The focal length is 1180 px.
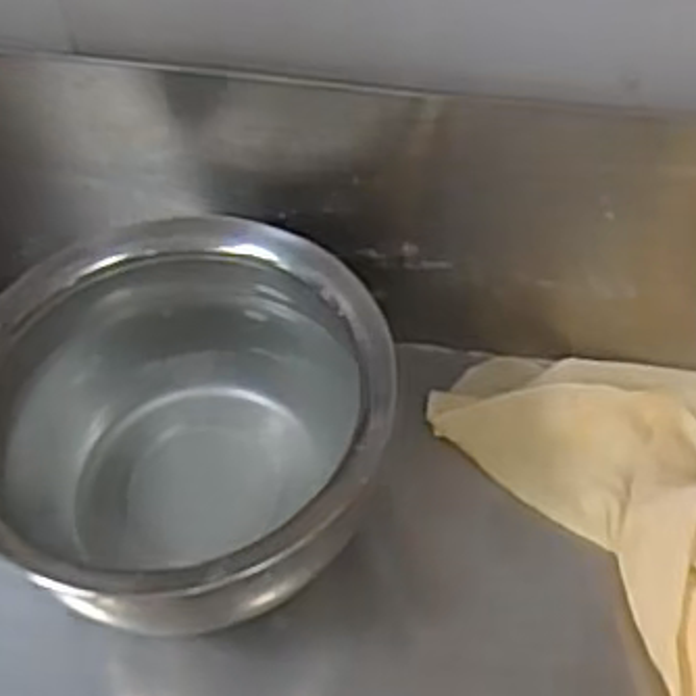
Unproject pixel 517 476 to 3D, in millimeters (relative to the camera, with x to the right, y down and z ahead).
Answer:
(114, 86, 787)

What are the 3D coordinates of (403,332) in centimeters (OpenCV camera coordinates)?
(4.1, -1.1, 86.7)

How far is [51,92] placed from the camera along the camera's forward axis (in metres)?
0.836

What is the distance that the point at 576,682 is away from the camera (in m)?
0.710

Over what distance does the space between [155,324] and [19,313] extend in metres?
0.081

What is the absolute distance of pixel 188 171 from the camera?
0.884 metres

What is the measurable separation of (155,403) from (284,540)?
216 mm

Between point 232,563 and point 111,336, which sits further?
point 111,336

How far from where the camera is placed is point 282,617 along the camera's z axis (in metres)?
0.748

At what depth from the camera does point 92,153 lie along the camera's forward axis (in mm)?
848

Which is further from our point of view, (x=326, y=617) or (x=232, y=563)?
(x=326, y=617)

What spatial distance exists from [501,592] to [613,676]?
3.37 inches

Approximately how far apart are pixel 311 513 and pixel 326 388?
5.59 inches

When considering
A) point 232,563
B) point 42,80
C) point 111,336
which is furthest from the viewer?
point 42,80

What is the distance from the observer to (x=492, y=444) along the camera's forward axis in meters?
0.802

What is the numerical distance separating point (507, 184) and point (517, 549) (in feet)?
0.776

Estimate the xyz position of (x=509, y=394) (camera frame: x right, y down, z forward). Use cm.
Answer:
(11.4, 3.3, 82.6)

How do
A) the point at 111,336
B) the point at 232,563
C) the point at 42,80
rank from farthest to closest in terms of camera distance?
the point at 42,80, the point at 111,336, the point at 232,563

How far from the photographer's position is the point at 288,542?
627 millimetres

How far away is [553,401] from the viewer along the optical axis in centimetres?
81.7

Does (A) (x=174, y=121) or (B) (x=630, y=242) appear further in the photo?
(A) (x=174, y=121)

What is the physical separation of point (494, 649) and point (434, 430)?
0.521 ft

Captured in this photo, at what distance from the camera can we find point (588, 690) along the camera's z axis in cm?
70.6
